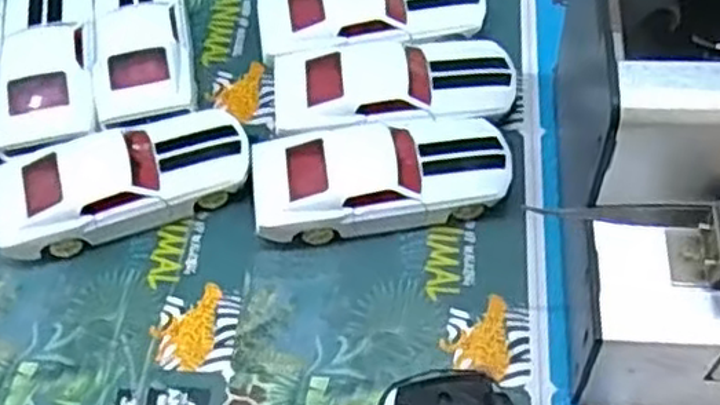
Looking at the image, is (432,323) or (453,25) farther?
(453,25)

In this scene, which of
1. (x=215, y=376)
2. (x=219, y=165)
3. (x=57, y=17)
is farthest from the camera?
(x=57, y=17)

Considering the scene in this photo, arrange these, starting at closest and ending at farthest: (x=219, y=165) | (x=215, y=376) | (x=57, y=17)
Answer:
(x=215, y=376), (x=219, y=165), (x=57, y=17)

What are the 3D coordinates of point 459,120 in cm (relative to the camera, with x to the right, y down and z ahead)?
(5.2, -4.3, 43.9)

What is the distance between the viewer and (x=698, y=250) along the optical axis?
1.060 feet

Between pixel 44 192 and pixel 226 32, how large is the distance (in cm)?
14.9

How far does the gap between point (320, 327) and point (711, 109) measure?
0.683ft

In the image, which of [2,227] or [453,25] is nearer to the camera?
[2,227]

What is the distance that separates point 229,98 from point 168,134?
5.0 centimetres

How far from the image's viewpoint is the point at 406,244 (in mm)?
430

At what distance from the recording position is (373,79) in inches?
17.42

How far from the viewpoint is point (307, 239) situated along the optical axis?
42.3 centimetres

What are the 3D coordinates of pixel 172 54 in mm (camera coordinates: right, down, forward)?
(-103, -82, 465)

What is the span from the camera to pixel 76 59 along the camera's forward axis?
0.467m

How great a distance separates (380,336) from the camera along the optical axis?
1.325 ft

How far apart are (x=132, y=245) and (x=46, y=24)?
14.7 cm

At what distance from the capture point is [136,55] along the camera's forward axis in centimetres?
47.2

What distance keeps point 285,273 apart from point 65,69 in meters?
0.168

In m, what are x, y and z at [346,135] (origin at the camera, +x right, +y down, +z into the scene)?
(-0.007, -0.034, 0.422)

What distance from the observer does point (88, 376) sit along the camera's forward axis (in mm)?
404

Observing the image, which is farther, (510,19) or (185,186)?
(510,19)

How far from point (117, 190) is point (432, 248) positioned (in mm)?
160

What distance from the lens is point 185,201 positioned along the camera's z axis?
433mm
